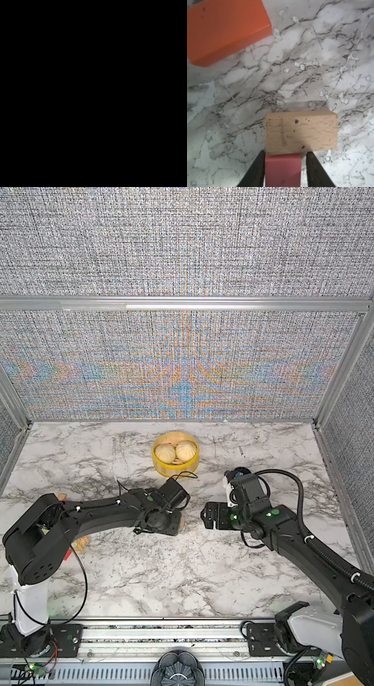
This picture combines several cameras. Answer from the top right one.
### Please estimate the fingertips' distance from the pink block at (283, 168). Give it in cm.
Approx. 1.0 cm

